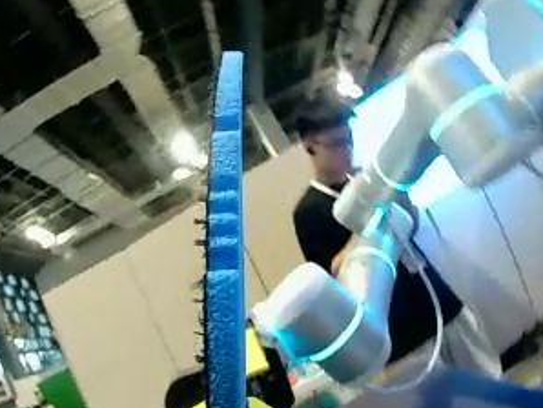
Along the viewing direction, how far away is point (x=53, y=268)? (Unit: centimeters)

702.9 centimeters

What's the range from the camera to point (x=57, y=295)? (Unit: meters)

2.506 meters

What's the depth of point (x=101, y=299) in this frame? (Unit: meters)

2.468 meters

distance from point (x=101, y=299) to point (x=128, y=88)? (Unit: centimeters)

400.5 centimeters

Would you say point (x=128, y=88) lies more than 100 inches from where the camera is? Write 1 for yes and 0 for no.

1

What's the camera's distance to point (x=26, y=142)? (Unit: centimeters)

516.5 centimeters

